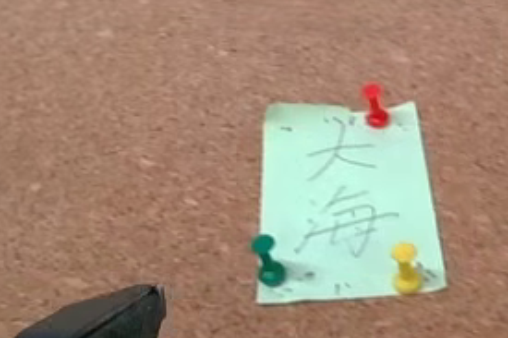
**To keep the green pin near <268, 261> from colliding with the red pin near <375, 104>, which sideways direction in the image should it not be moved, left or right?**
Right.

**Suppose something hits the green note on the side next to the green pin near <268, 261>. Does the green note move left or right in the image?**
Right.

**If this photo were rotated 180 degrees, would the yellow pin near <403, 268> end up left of centre?**
Yes.

**Does the green note lie within pixel columns width / 2 to width?**
Yes.

**Which direction of camera yaw, left or right, would take the yellow pin near <403, 268> farther from the middle of the image?**
Left.

